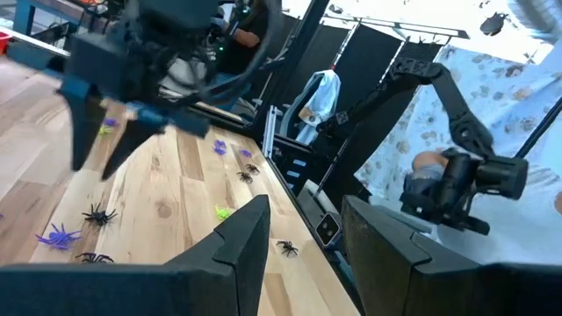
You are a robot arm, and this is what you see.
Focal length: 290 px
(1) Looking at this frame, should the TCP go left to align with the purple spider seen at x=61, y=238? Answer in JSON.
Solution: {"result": true}
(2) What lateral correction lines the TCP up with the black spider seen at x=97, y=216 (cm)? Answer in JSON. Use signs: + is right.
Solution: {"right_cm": -21.8}
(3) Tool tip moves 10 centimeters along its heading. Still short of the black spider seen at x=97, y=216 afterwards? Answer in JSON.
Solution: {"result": true}
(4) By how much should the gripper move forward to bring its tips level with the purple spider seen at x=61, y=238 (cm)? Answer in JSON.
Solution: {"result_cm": 13.1}
